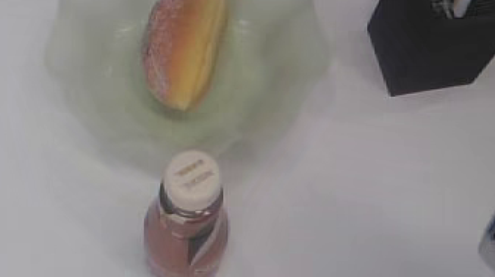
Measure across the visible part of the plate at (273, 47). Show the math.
Physical size ≈ 21.2 cm
Opposite edges: (61, 85), (313, 6)
Size in pixels = √((313 - 61)² + (85 - 6)²) = 264 px
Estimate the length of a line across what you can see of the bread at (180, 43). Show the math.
Physical size ≈ 5.9 cm
Opposite edges: (144, 34), (217, 52)
Size in pixels = √((217 - 144)² + (52 - 34)²) = 75 px
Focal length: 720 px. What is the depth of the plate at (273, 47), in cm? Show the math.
Depth = focal length × physical size / size in pixels = 720 × 21.2 / 264 = 57.8 cm
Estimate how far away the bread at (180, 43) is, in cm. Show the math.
Depth = focal length × physical size / size in pixels = 720 × 5.9 / 75 = 56.6 cm
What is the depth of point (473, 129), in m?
0.587
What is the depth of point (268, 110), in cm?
56.6
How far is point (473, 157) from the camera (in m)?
0.577
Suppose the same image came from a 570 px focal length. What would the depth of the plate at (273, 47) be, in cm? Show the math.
Depth = focal length × physical size / size in pixels = 570 × 21.2 / 264 = 45.8 cm
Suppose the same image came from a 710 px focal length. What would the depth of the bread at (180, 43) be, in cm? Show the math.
Depth = focal length × physical size / size in pixels = 710 × 5.9 / 75 = 55.9 cm
